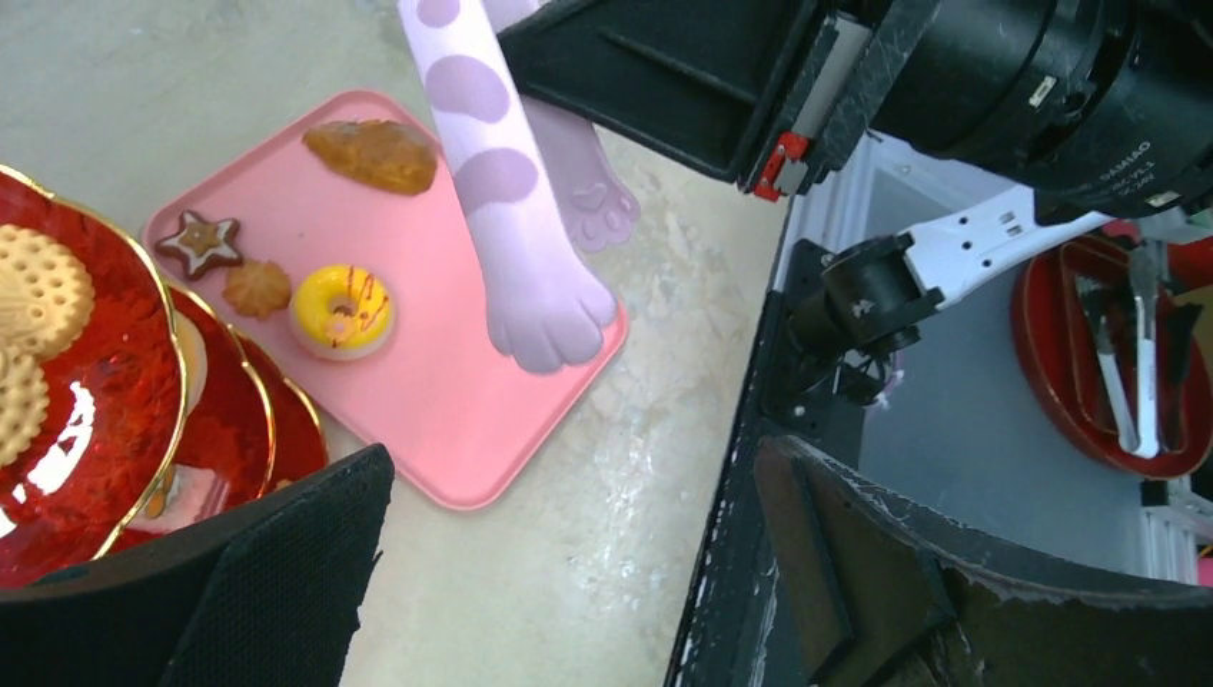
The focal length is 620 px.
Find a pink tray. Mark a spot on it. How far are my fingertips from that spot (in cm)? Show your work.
Where the fingertips would meet: pixel (583, 453), depth ≈ 14.8 cm
Pink tray: pixel (435, 400), depth ≈ 45.3 cm
Ahead = object depth − fingertip depth = 45.3 − 14.8 = 30.5 cm
Right of the fingertips ≈ -12.5 cm
Down from the fingertips ≈ 1.2 cm
Straight-line distance = √(ahead² + right² + down²) = √(30.5² + (-12.5)² + 1.2²) = 33.0 cm
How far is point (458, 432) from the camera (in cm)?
45.2
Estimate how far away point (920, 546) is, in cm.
8.0
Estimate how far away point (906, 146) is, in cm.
74.4
